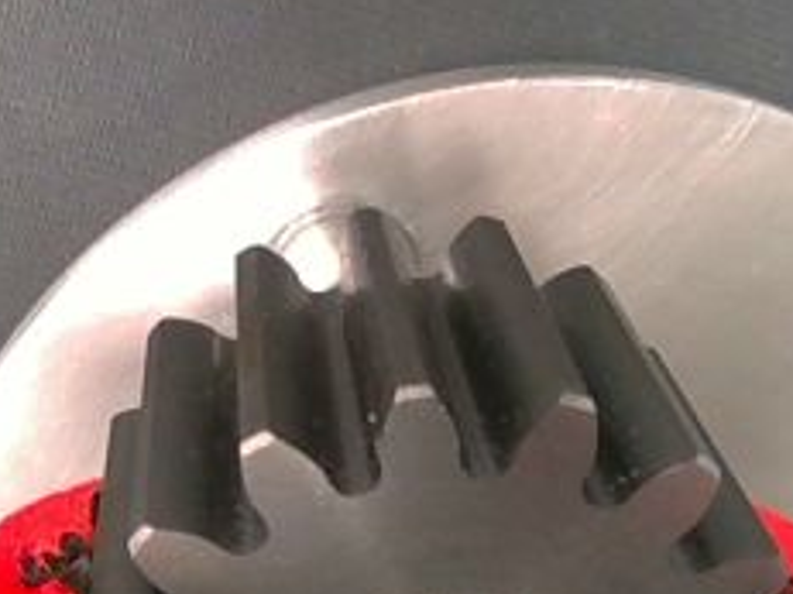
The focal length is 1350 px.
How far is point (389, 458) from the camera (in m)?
0.073
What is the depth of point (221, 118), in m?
0.136
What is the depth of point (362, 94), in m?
0.136
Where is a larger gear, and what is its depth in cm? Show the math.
Location: (437, 564)
Opposite edges: (94, 581), (780, 581)
Apparent size = 780 - 94 = 686 px
Actual size ~ 4.0 cm
Depth = focal length * actual size / apparent size = 1350 * 4.0 / 686 = 7.9 cm
